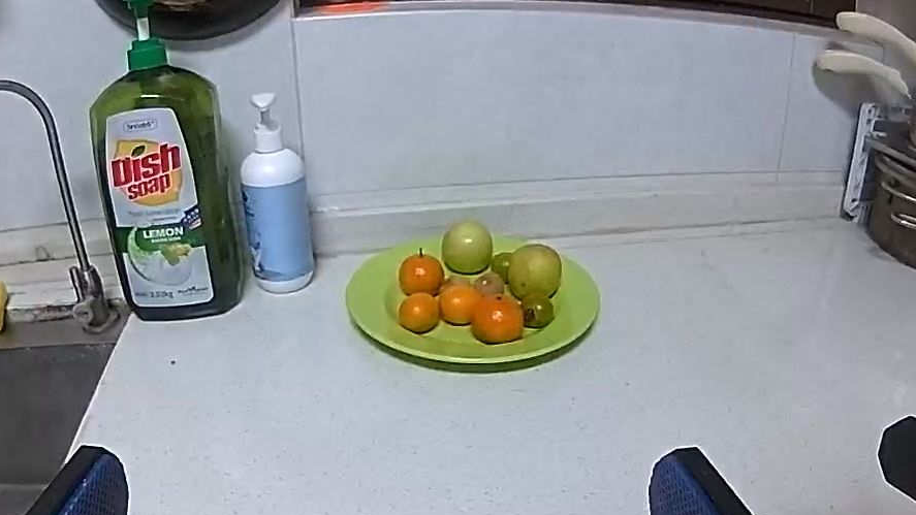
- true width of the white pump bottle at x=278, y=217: 5.9 cm
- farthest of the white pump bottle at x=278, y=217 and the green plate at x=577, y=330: The white pump bottle
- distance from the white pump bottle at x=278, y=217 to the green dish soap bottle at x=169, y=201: 10.2 cm
